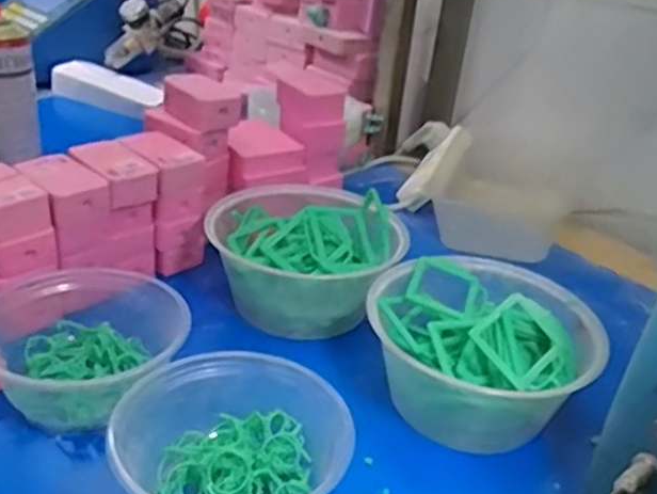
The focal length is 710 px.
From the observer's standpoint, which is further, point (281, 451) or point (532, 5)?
point (532, 5)

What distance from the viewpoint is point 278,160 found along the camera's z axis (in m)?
0.681

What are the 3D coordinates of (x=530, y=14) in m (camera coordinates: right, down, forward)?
(0.238, -0.274, 0.825)

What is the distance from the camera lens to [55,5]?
1.077m

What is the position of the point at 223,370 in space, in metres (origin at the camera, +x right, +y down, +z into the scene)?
(-0.068, 0.080, 0.462)

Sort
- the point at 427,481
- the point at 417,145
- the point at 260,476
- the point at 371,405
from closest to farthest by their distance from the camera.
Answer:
the point at 260,476 < the point at 427,481 < the point at 371,405 < the point at 417,145

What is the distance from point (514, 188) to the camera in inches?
33.83

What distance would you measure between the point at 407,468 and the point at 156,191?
0.303m

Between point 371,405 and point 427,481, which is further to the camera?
point 371,405

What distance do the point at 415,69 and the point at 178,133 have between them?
0.386m

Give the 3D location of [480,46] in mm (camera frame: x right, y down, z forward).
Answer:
(191, -251, 881)

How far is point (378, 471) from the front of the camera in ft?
1.532

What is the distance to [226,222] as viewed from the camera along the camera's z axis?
0.627 meters

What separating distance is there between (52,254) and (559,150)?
1.856 feet

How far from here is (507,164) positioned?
0.862 meters

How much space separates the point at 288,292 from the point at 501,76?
48.1 cm

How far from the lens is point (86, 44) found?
1.091 metres

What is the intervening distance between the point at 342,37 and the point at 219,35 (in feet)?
0.820

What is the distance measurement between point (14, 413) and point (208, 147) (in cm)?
28.8

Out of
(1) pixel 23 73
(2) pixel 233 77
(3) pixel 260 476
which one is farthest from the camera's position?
(2) pixel 233 77

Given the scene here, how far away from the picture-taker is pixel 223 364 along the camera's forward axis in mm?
463

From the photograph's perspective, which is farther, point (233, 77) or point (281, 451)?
point (233, 77)

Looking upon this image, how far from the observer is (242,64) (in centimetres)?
111.3
